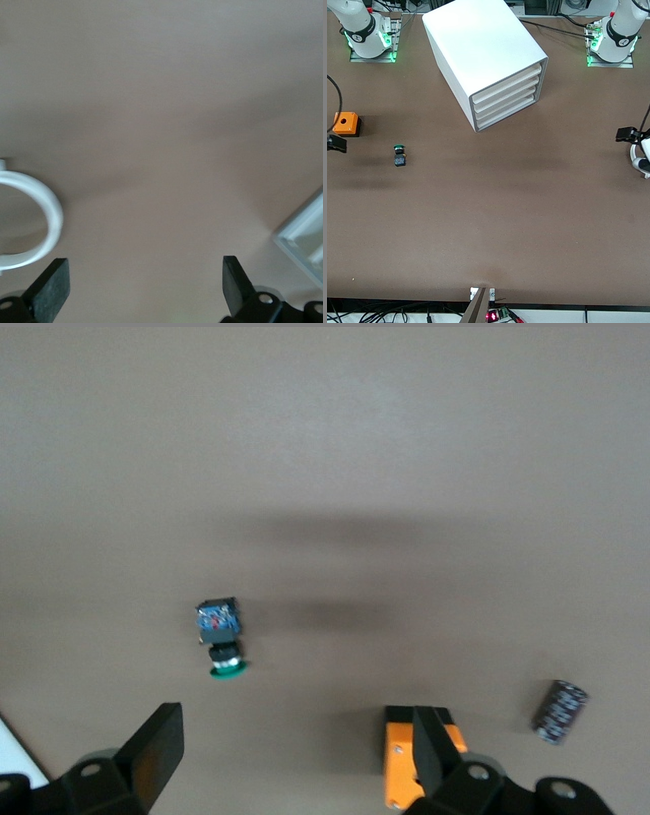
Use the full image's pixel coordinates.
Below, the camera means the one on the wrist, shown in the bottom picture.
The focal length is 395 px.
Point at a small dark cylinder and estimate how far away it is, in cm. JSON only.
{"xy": [561, 712], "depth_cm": 40.1}
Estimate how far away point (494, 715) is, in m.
0.430
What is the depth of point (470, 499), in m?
0.374
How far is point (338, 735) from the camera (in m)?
0.445
